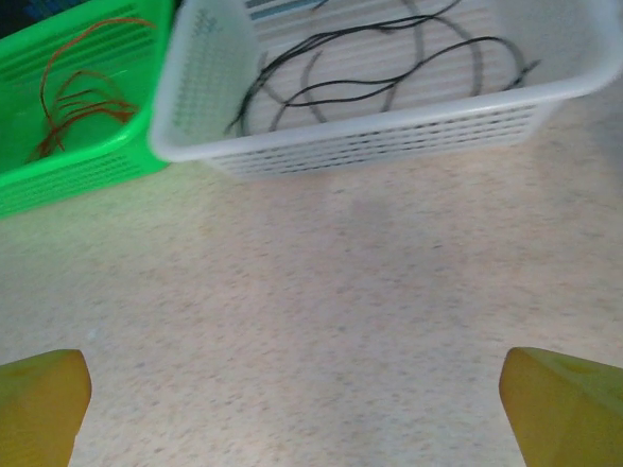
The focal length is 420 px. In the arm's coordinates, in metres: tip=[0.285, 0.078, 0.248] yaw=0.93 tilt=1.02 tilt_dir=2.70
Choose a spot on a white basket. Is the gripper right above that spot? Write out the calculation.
White basket: pixel (370, 138)
Going straight down, the gripper lands at: (400, 430)
Gap right in the picture: about 0.013 m, ignoring height (the point only appears left of the landing spot because of the viewpoint)
Gap up in the picture: about 0.197 m
Picture right, in the arm's axes = (cos(yaw), sin(yaw)) = (cos(0.93), sin(0.93)) = (0.598, 0.802)
Picture up, in the arm's axes = (-sin(yaw), cos(yaw)) = (-0.802, 0.598)
Move = gap right * picture right + gap up * picture up = 0.013 * (0.598, 0.802) + 0.197 * (-0.802, 0.598) = (-0.150, 0.128) m
New position = tip + move = (0.285, 0.078) + (-0.150, 0.128) = (0.135, 0.206) m
Length of the move = sqrt((-0.150)^2 + 0.128^2) = 0.197 m
Lined up (within 0.02 m)? 0.197 >= 0.02, so no
